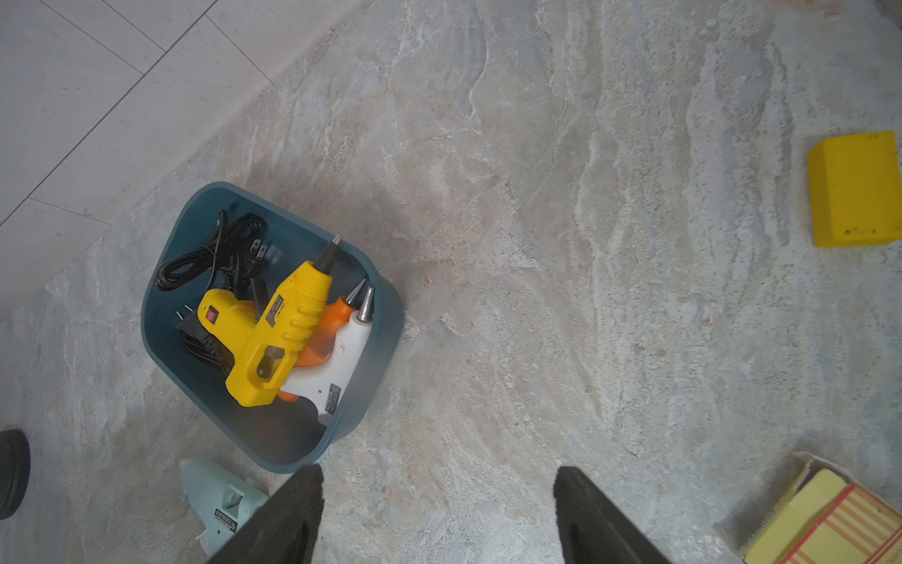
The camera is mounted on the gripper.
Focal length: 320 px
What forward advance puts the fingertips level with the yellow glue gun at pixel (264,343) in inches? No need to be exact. 5 inches.
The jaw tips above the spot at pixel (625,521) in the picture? Yes.
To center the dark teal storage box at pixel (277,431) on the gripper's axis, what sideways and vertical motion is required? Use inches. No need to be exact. Left 5 inches, down 5 inches.
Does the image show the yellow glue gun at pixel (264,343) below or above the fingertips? Above.
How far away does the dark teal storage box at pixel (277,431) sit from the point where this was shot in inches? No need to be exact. 11 inches.
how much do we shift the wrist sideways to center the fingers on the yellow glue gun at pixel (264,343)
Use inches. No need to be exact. Left 5 inches.
